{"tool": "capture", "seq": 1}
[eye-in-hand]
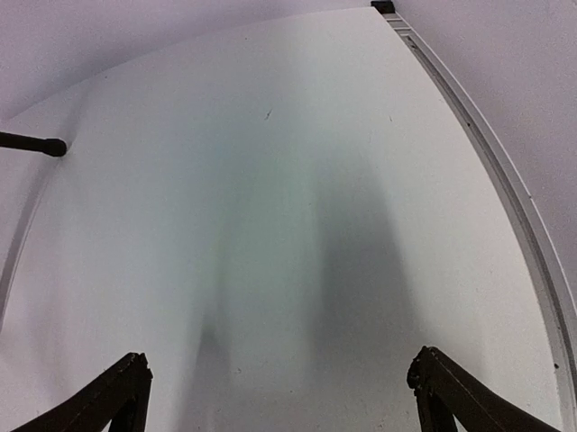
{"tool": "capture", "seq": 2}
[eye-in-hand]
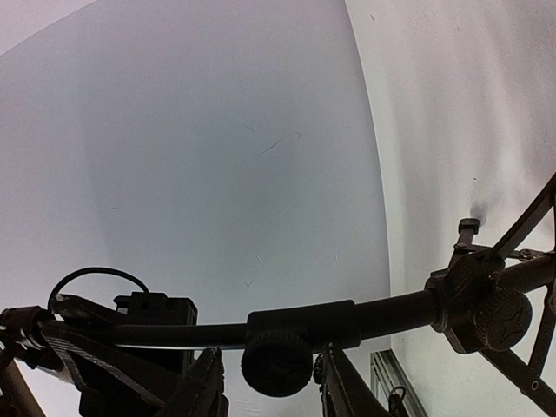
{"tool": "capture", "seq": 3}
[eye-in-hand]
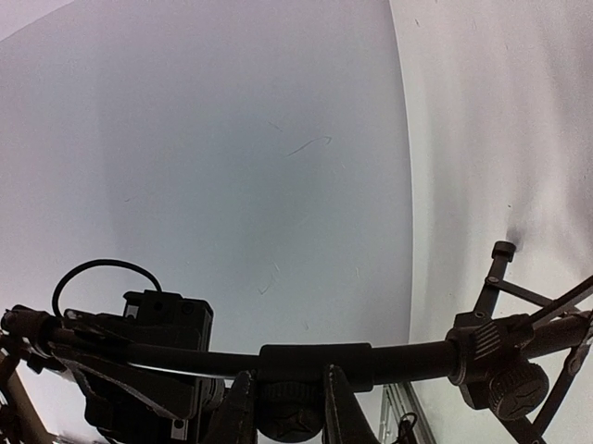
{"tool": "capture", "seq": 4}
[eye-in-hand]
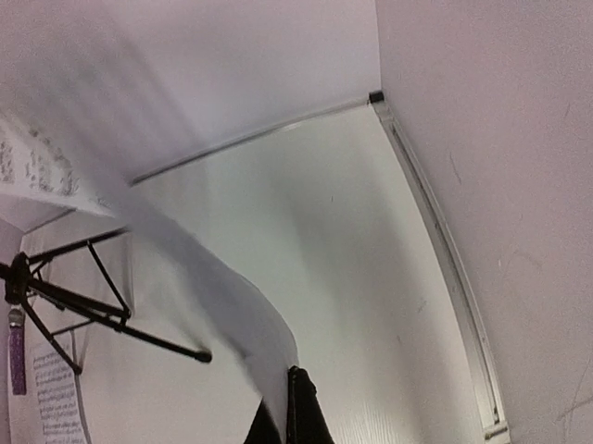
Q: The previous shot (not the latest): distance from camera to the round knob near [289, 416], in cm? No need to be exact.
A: 8
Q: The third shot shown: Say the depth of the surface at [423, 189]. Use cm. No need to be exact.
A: 38
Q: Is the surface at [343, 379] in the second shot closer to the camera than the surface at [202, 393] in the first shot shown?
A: Yes.
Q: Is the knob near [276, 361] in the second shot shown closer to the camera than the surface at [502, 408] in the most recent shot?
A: Yes.
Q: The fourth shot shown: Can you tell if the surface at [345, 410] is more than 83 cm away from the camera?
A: No.
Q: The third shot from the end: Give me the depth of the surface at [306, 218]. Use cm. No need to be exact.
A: 45
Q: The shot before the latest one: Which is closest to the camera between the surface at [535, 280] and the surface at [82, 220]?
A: surface at [535, 280]
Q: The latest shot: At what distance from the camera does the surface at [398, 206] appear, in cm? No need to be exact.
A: 52
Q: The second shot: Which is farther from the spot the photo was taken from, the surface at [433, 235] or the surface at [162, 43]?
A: surface at [162, 43]
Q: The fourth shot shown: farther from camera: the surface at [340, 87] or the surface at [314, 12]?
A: surface at [340, 87]
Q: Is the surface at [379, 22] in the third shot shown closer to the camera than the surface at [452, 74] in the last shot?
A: No.
